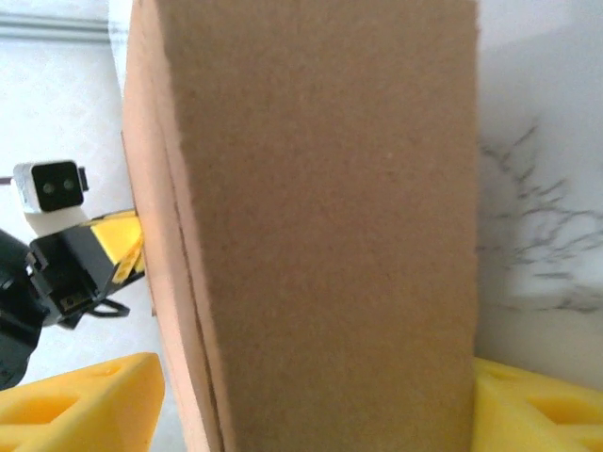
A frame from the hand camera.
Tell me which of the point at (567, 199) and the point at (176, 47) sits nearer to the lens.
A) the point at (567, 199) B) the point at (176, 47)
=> B)
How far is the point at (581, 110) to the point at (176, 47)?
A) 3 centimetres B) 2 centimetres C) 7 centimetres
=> C)
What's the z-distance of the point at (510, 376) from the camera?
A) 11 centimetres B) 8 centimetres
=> B)
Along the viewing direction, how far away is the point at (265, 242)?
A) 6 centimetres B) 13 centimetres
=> A)
